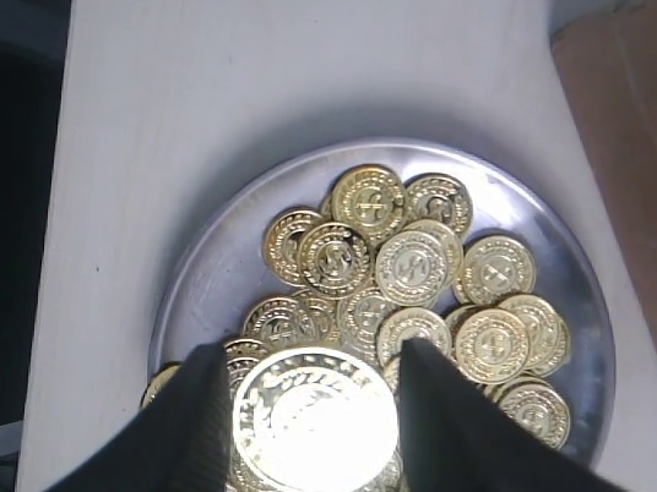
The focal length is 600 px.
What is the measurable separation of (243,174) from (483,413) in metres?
0.191

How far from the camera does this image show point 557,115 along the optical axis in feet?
0.939

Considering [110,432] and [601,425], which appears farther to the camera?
[601,425]

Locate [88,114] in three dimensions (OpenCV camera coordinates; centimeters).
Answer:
(-10.2, -5.6, 25.2)

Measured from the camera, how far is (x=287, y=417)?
0.418 feet

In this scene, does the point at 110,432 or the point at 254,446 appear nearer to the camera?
the point at 254,446

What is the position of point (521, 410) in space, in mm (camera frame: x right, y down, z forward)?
(85, 73, 278)

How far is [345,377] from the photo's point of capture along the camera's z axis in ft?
0.409

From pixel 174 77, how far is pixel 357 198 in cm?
9.5

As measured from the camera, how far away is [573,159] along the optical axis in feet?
0.946

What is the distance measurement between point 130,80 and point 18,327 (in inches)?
6.68

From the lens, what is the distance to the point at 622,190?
0.891 feet

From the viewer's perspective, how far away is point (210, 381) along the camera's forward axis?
0.100 m

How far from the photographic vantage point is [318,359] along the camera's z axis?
0.124 meters

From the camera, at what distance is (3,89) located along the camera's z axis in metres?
0.445

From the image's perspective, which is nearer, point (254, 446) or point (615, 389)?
point (254, 446)

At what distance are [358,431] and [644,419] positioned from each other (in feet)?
0.740

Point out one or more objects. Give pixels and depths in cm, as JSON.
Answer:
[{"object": "box", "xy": [641, 169], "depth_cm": 25.4}, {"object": "silver plate", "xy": [207, 272], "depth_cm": 25.7}]
